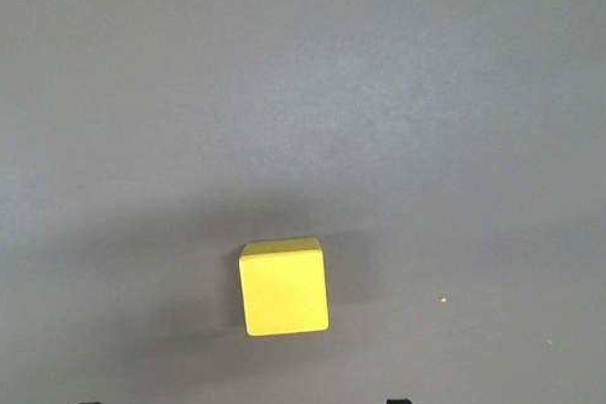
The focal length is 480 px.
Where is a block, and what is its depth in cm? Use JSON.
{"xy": [283, 288], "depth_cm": 28.1}
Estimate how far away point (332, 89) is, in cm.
30.6
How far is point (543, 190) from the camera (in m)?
0.31
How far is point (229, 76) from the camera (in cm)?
30.6
